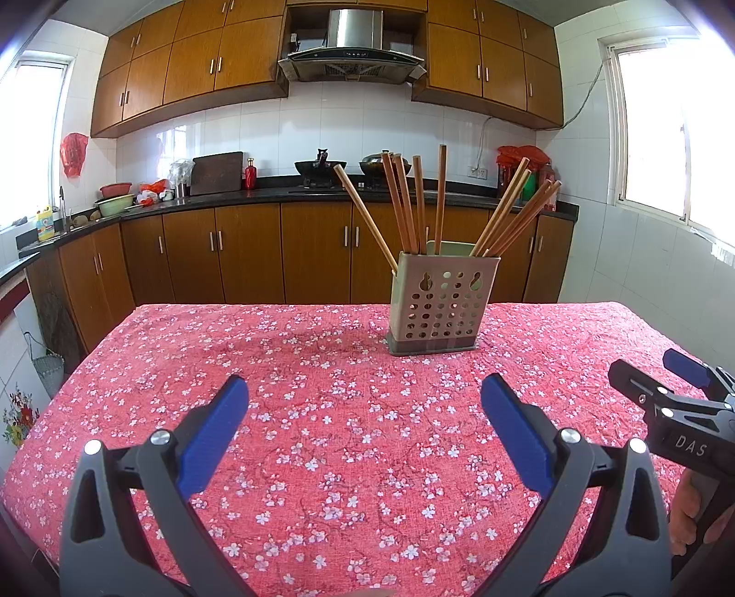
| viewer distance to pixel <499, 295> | 175 centimetres. |
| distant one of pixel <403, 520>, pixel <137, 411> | Pixel <137, 411>. |
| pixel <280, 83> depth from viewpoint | 136 centimetres. |
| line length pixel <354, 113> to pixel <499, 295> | 163 centimetres. |
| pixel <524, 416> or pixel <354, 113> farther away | Pixel <354, 113>. |
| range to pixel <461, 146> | 186 centimetres. |
